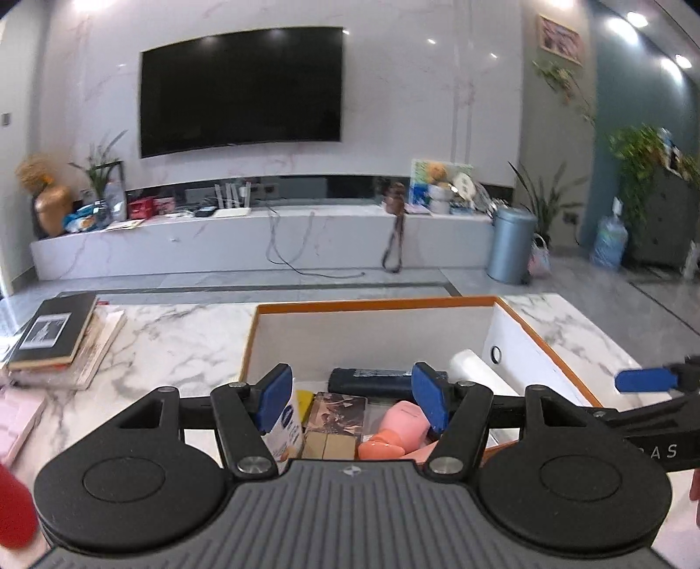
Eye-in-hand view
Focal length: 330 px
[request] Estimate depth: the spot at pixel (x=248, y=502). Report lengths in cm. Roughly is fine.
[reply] 5 cm
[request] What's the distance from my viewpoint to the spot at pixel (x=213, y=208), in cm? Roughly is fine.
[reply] 169 cm
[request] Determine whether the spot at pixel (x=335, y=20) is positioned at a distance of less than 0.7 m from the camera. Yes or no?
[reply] no
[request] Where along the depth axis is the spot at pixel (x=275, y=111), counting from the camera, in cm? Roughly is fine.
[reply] 150 cm
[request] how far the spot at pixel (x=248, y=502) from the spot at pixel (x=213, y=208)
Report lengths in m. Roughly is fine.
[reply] 1.89 m
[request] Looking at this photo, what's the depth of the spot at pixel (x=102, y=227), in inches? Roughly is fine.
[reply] 60 in
